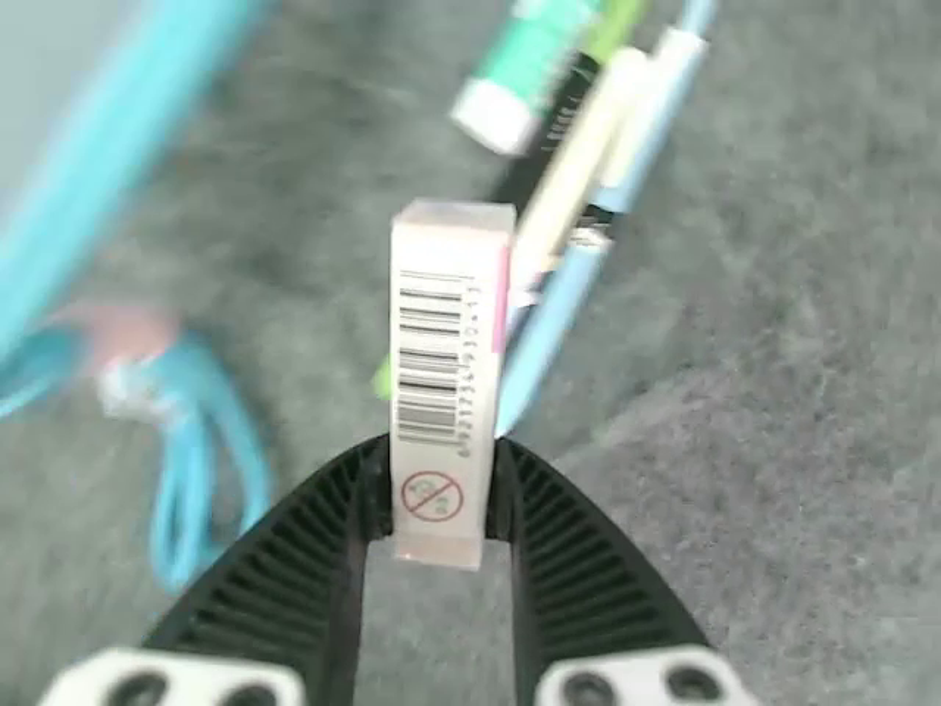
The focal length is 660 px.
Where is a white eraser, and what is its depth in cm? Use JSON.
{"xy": [443, 369], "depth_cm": 10.9}
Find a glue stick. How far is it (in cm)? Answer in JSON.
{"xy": [537, 75], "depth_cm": 17.8}
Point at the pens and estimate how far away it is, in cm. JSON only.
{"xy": [588, 193], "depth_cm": 19.5}
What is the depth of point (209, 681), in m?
0.071
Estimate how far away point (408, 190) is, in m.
0.196
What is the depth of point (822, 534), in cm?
23.2
